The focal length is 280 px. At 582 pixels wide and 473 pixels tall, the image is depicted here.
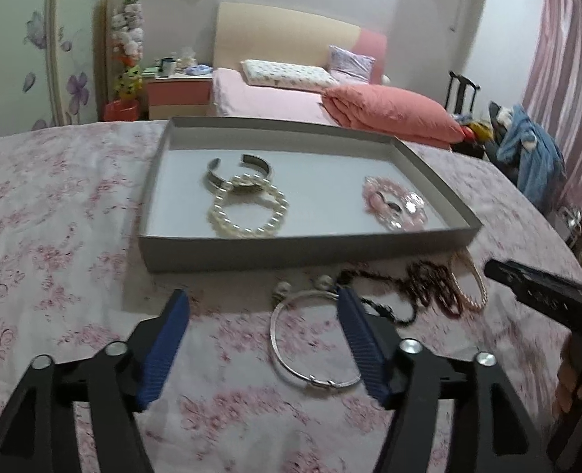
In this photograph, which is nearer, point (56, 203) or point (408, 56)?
point (56, 203)

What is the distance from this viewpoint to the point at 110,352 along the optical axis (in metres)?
0.063

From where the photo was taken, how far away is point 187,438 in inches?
4.18

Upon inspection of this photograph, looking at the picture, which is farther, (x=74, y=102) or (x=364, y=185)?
(x=74, y=102)

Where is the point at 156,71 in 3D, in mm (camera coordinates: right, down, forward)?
(-924, -1158, 1530)

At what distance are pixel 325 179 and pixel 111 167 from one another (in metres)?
0.239

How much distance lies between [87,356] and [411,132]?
4.723ft

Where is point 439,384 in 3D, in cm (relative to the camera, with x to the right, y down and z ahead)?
(4.2, 4.1, 6.1)

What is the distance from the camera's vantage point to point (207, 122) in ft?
1.000

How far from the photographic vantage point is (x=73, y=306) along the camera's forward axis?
13.6 centimetres

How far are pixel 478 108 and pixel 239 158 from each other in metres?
3.066

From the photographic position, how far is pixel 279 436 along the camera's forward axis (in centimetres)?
11.9

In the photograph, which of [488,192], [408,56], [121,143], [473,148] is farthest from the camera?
[408,56]

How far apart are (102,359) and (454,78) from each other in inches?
117.58

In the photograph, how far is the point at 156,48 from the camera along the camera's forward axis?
1555 millimetres

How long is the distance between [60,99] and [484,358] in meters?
1.697

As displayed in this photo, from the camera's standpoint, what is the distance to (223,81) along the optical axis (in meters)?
1.553

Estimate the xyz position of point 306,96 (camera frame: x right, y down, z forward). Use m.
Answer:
(0.114, -0.877, 1.600)

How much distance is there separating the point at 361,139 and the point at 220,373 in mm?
352

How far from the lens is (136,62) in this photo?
4.798 feet

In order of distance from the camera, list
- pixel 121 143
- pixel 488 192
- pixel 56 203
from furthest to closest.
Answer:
pixel 488 192 → pixel 121 143 → pixel 56 203

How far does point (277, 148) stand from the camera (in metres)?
0.337

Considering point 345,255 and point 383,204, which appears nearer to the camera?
point 345,255
